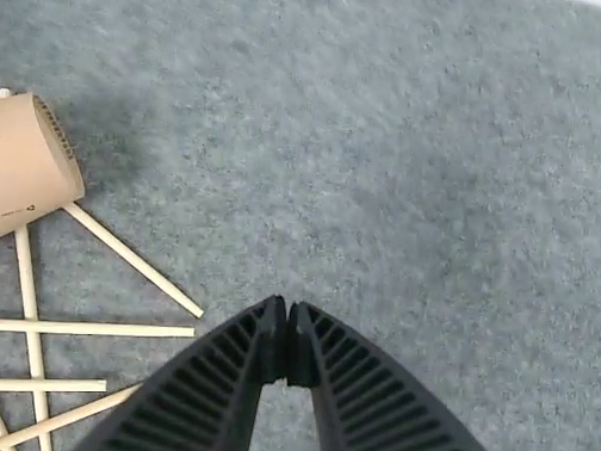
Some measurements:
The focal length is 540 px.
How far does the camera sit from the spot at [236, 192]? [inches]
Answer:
12.5 in
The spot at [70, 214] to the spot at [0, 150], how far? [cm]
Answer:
6.9 cm
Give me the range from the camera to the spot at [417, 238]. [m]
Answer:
0.331 m
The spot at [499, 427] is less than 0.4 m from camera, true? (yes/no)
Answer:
Yes
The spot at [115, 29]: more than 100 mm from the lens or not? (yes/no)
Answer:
Yes
